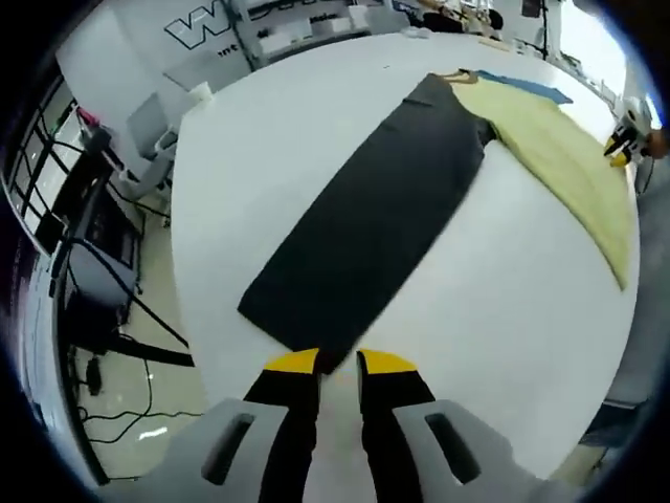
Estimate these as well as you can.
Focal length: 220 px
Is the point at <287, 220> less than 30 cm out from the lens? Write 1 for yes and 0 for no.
1
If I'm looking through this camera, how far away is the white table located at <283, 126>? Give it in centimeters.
28.6
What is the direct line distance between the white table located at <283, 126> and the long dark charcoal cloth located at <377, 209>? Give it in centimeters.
21.8
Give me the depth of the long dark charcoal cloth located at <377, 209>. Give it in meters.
0.179
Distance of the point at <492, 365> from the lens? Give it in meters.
0.107
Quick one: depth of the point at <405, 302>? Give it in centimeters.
14.1
